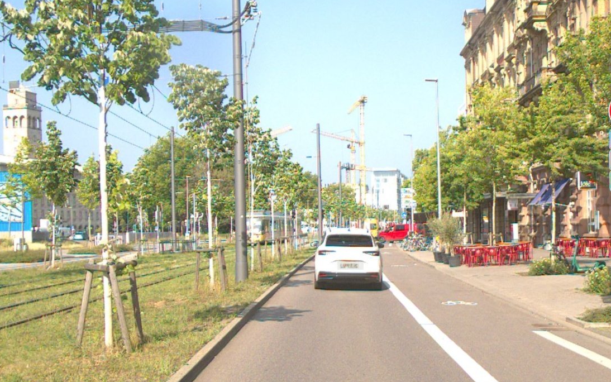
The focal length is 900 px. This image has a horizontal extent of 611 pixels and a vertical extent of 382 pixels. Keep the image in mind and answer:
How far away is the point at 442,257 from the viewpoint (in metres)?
39.9

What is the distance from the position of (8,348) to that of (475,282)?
16.3m

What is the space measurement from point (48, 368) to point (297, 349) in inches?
127

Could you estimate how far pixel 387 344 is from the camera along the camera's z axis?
482 inches

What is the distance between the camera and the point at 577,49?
848 inches

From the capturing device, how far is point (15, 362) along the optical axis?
35.5 feet

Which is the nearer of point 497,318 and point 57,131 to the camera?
point 497,318

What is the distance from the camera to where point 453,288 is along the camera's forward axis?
24052 millimetres

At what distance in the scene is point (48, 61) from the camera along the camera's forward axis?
1104 centimetres

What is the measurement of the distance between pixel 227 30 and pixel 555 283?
11.6 meters

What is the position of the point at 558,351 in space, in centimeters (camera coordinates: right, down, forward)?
(334, 202, 1169)

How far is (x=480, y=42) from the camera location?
7203cm

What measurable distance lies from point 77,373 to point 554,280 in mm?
17806

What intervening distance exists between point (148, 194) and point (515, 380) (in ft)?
173

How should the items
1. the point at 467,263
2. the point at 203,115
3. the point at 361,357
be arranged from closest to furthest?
the point at 361,357 < the point at 203,115 < the point at 467,263

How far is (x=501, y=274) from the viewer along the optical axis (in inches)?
1126

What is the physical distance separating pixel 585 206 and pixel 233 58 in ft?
73.4

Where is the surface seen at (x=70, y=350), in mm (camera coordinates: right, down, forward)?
(-2855, 1851, 11039)

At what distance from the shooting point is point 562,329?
14.6 metres

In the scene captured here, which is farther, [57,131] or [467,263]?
[57,131]

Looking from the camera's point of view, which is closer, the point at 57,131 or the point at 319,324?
the point at 319,324

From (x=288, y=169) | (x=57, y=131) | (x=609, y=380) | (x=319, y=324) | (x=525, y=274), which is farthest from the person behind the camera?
(x=288, y=169)

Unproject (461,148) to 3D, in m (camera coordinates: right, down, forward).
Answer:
(7.17, -1.86, 41.35)
